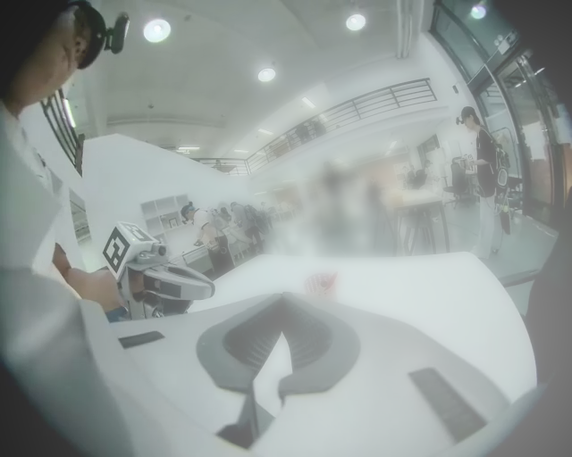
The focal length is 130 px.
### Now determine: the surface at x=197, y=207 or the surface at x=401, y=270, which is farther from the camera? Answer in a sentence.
It's the surface at x=197, y=207.

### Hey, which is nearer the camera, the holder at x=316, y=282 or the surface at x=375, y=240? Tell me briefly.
The holder at x=316, y=282, I think.

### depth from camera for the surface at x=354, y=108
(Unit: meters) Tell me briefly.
3.22m.

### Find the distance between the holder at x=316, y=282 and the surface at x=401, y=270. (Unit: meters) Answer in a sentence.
It comes to 0.32m.

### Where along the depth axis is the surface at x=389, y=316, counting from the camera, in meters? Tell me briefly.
Close to 0.25m.

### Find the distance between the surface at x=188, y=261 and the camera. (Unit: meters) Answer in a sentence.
I'd estimate 2.08m.

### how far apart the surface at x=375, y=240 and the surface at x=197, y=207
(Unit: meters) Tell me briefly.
3.58m or so.

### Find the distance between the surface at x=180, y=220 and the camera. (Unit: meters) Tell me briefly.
Maybe 2.38m.

